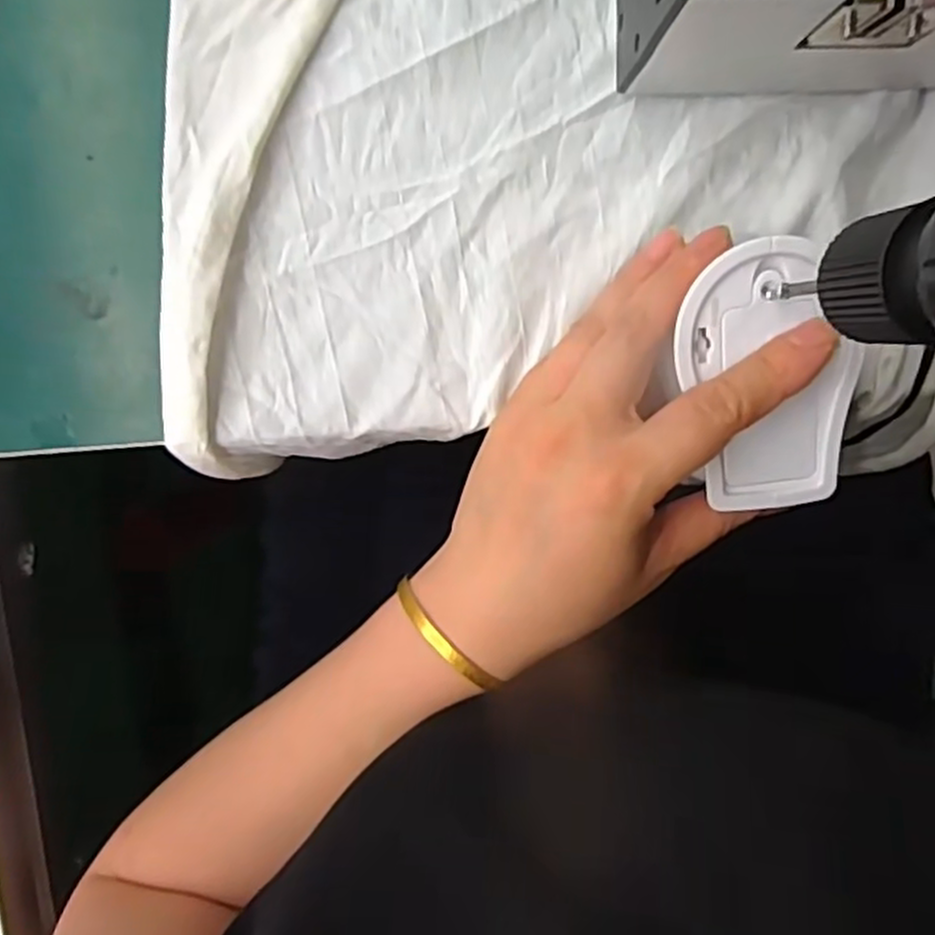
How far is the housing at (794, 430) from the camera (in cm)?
25.0
